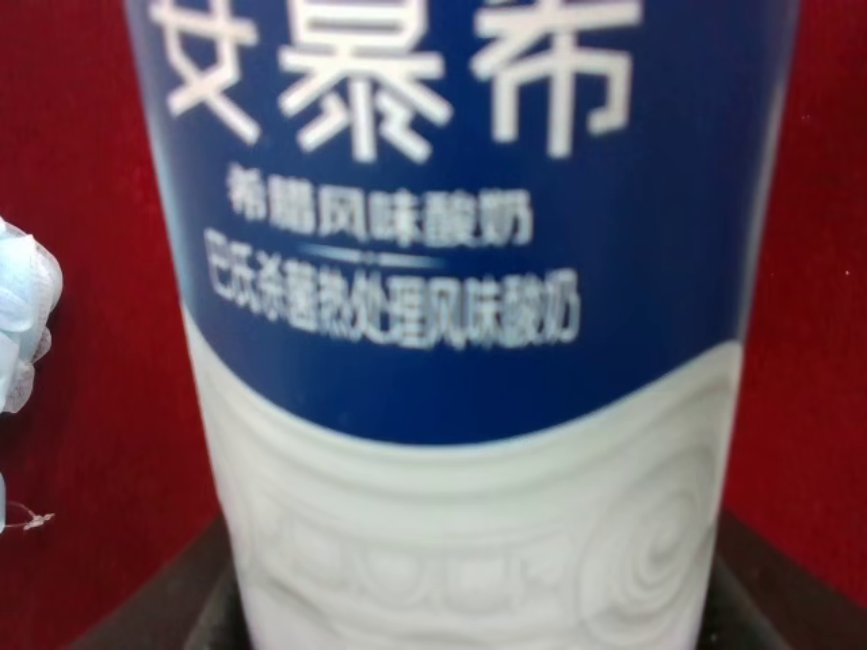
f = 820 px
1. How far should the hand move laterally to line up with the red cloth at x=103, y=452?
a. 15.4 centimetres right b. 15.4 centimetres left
b
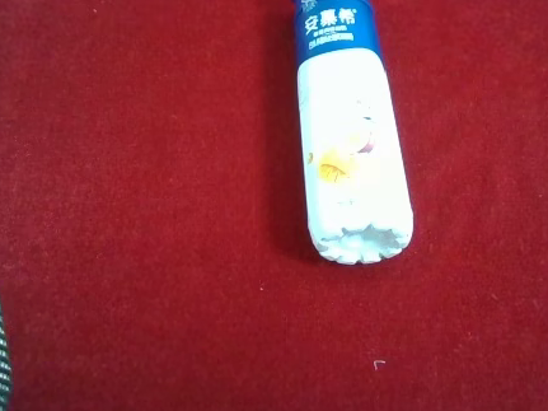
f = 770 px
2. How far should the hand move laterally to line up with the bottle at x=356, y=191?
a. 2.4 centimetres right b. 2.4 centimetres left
a
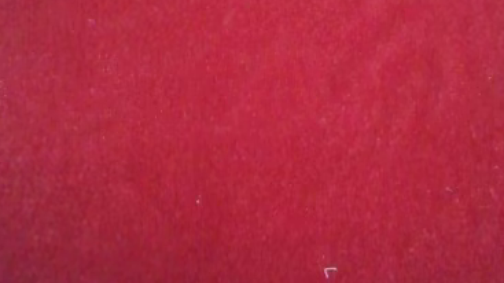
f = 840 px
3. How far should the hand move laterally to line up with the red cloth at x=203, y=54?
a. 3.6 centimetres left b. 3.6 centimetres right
a
